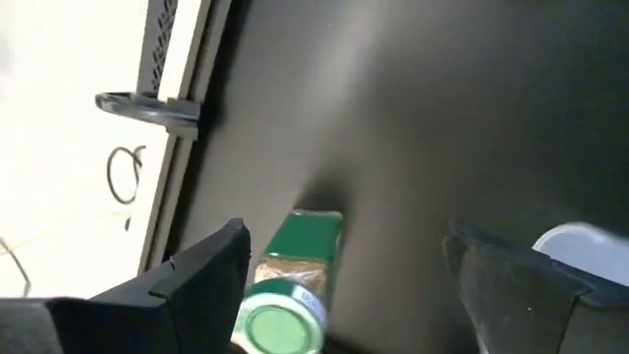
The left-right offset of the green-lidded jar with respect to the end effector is 24 mm left.
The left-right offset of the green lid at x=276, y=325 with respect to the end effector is 28 mm left.
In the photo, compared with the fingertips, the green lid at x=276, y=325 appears lower.
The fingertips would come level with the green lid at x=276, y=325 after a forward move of 12 mm.
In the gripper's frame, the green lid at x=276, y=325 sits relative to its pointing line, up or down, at 51 mm down.
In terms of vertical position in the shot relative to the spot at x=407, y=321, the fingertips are further up.
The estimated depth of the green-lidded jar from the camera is 135 mm.
